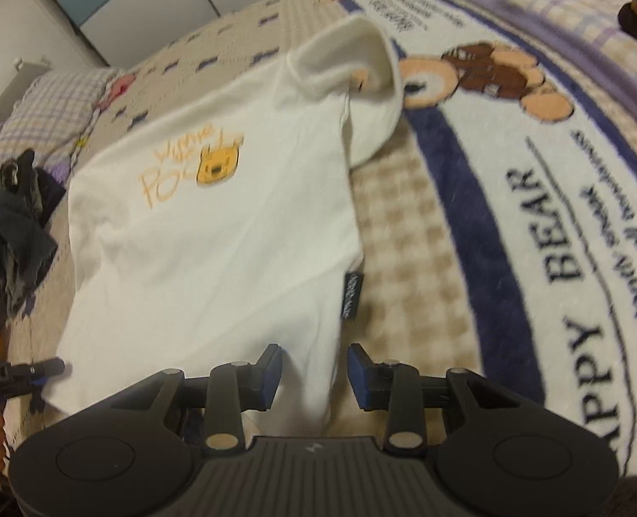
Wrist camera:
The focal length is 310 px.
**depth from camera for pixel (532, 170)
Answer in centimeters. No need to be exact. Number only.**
19

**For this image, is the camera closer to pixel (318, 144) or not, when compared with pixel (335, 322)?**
no

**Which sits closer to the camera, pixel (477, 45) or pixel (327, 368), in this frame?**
pixel (327, 368)

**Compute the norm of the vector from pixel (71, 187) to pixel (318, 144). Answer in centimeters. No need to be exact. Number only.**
30

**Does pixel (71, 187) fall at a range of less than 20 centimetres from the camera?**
no

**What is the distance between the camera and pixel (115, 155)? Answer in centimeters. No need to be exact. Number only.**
31

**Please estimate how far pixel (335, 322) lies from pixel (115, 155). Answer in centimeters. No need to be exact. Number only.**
35

